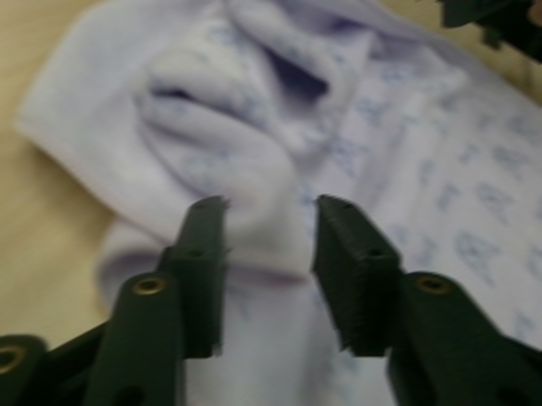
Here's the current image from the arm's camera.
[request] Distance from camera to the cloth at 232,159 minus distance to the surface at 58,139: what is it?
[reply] 0.9 inches.
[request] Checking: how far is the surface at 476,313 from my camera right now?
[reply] 2.6 inches.
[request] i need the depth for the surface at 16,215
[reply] 5.3 inches.
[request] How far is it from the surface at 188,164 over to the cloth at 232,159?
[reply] 0.7 inches.
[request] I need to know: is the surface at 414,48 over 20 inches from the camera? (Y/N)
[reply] N.
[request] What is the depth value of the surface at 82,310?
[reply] 4.8 inches.
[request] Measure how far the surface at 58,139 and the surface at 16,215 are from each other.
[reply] 1.6 inches.
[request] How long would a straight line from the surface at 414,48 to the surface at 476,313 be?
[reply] 9.8 inches.
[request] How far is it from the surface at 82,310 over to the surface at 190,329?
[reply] 2.8 inches.
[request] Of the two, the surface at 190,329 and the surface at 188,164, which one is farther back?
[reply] The surface at 188,164.
